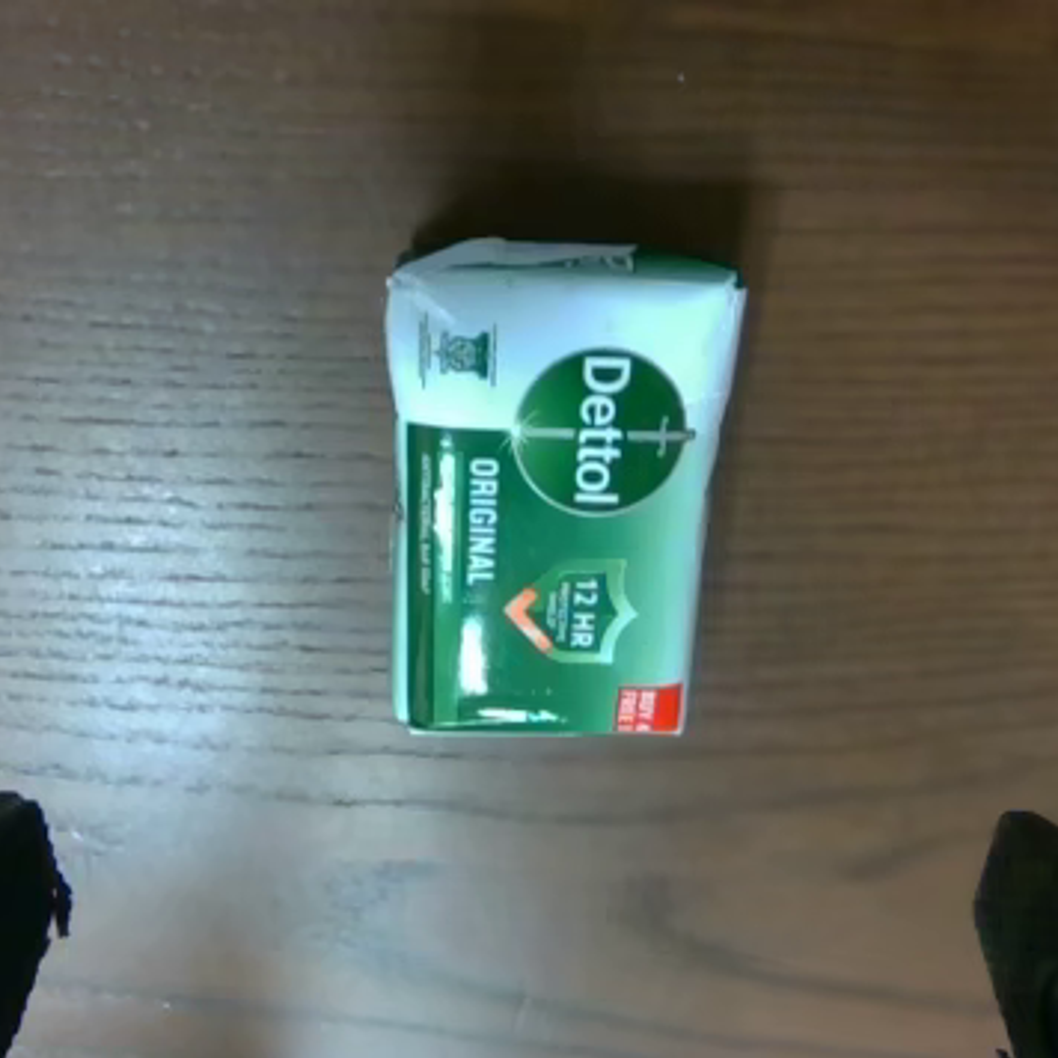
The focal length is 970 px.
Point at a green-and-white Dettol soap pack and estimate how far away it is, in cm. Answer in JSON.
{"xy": [560, 343], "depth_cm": 14.9}
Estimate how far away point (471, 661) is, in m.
0.173
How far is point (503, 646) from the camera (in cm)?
17.2
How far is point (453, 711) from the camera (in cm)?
17.8
